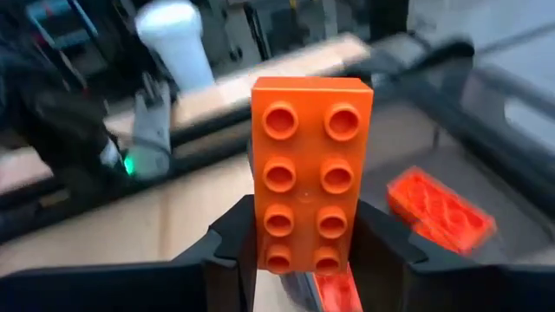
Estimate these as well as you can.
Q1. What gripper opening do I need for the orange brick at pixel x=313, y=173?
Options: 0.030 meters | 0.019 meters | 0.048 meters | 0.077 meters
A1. 0.030 meters

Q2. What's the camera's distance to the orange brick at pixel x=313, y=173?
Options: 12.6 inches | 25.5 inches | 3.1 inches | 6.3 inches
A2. 3.1 inches

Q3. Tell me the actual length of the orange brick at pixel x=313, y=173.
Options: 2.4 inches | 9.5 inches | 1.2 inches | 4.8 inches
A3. 2.4 inches

